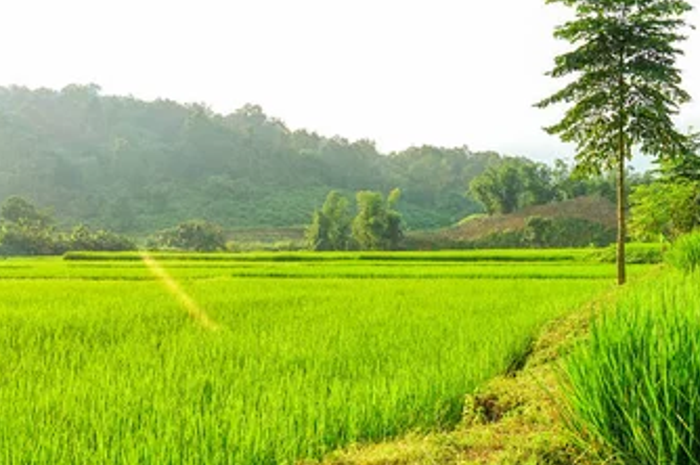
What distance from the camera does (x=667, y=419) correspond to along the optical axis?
7.23ft

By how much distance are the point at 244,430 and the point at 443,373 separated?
196 cm

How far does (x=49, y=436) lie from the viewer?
3554mm

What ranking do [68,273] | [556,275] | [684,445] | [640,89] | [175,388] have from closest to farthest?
[684,445], [175,388], [640,89], [556,275], [68,273]

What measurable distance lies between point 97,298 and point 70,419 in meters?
8.51

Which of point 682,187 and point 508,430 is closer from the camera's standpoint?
point 508,430

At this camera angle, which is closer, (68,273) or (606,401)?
(606,401)

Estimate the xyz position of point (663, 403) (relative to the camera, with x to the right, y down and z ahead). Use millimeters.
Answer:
(1270, 693, 2347)

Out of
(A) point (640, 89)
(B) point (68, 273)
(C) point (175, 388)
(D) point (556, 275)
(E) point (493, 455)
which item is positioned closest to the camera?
(E) point (493, 455)

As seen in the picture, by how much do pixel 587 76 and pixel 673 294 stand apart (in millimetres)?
7660

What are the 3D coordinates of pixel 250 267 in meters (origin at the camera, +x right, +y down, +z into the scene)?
(-3.46, 1.28, 23.01)

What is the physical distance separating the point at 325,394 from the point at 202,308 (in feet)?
20.1

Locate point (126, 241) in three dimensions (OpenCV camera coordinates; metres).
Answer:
(-16.04, 0.78, 48.13)

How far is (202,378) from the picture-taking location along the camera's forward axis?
4.89 metres

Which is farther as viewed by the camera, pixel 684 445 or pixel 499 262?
pixel 499 262

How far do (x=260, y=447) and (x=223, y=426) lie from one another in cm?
48

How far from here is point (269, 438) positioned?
324cm

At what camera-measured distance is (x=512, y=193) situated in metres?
57.8

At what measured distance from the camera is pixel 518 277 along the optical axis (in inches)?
622

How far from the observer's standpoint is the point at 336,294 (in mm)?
12052

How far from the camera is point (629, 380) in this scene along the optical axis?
2.52 m

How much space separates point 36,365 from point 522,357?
4562mm

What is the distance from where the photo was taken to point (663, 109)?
1021cm
